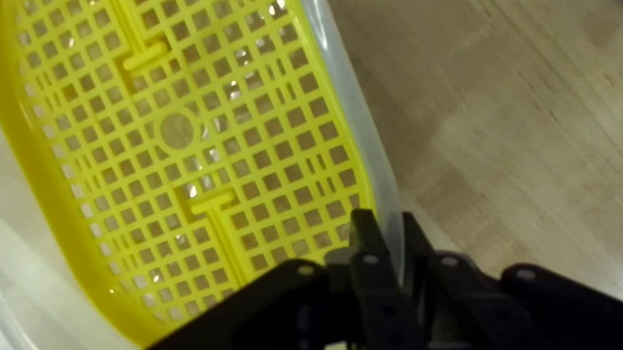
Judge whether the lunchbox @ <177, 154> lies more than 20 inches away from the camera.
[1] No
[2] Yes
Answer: [1] No
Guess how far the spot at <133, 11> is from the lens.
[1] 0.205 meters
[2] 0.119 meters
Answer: [1] 0.205 meters
